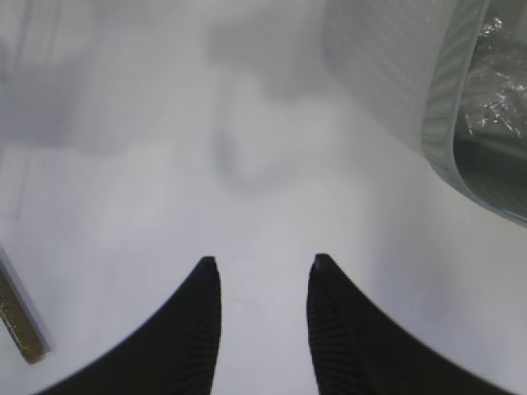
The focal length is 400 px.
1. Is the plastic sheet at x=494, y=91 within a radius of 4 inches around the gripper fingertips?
No
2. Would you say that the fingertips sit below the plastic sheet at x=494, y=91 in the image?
Yes
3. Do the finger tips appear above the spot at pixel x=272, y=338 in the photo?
Yes
